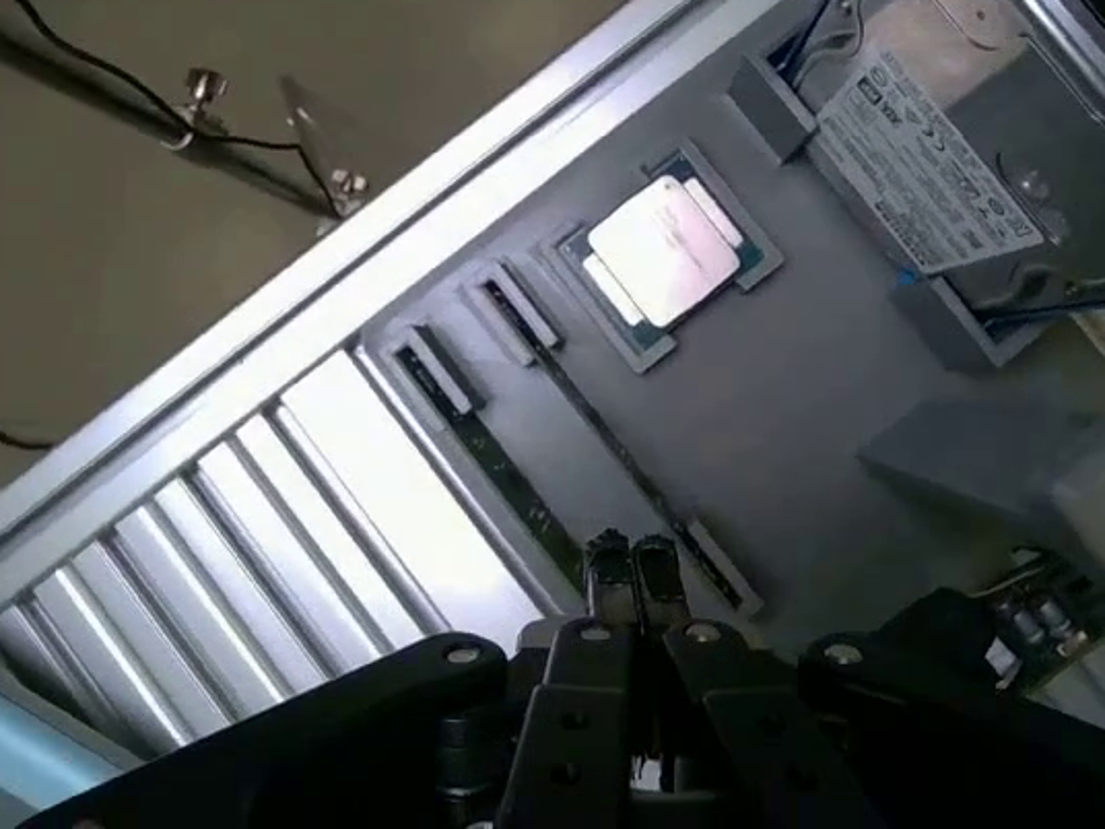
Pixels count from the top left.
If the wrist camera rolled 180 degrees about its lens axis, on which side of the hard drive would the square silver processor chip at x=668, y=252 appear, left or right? right
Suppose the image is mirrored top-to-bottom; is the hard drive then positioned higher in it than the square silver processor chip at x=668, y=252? no
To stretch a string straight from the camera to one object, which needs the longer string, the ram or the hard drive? the ram
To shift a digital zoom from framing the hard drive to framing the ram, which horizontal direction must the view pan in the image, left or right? left
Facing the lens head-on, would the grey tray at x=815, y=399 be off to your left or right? left
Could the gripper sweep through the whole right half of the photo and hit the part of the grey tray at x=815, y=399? yes
